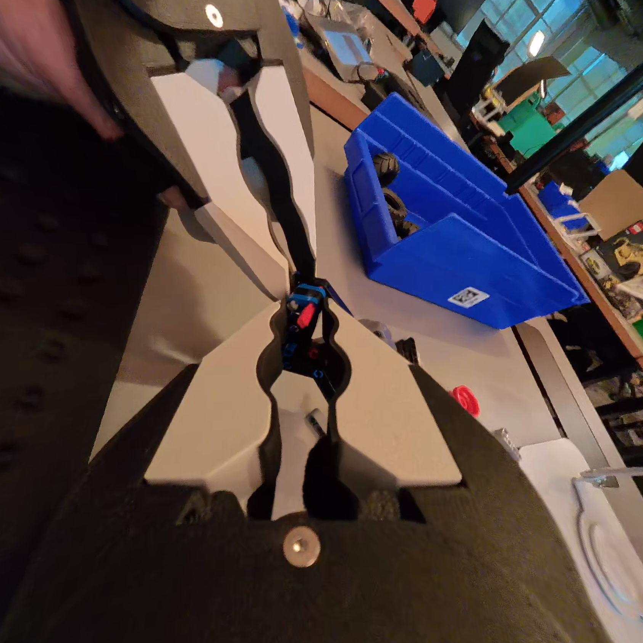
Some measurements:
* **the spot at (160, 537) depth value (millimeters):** 47
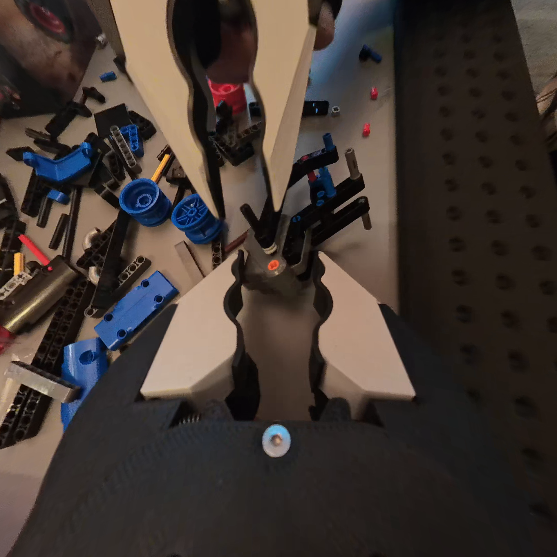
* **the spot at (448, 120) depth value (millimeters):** 172
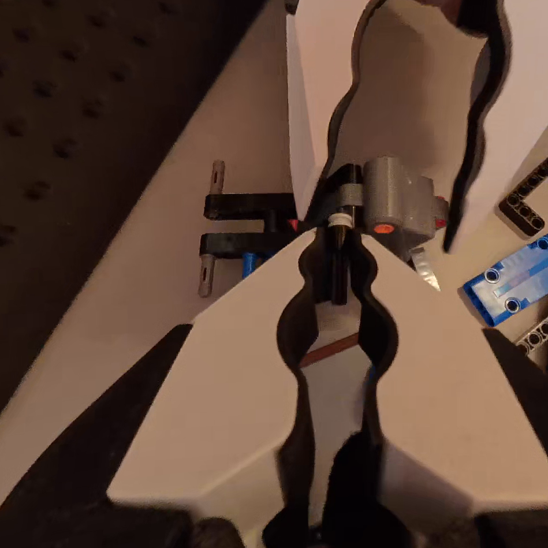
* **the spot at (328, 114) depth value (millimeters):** 144
